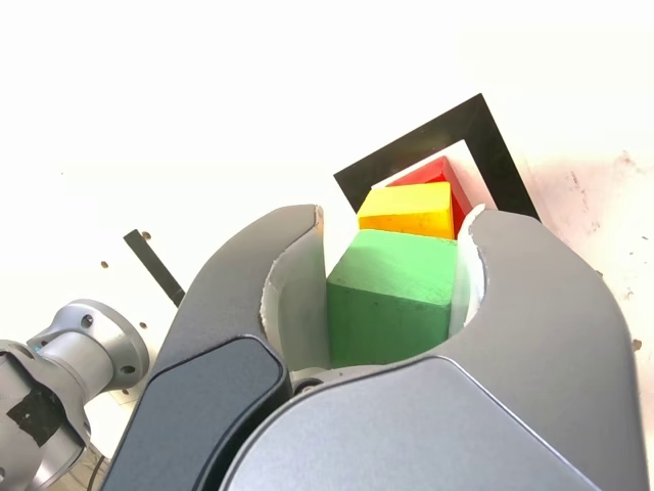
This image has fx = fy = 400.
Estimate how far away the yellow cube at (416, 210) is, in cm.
17.4
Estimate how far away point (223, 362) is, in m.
0.070
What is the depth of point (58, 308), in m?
0.401
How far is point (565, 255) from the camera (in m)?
0.079
